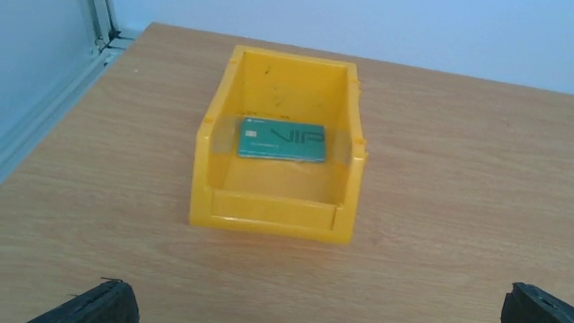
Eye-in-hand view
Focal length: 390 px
> Edge to edge, how wide is the yellow bin, in cm?
12.2 centimeters
> Range to the thin credit card, in cm?
39.5 centimeters
> How far does the yellow bin lie from the point of view of this shot, in cm?
40.0 centimeters
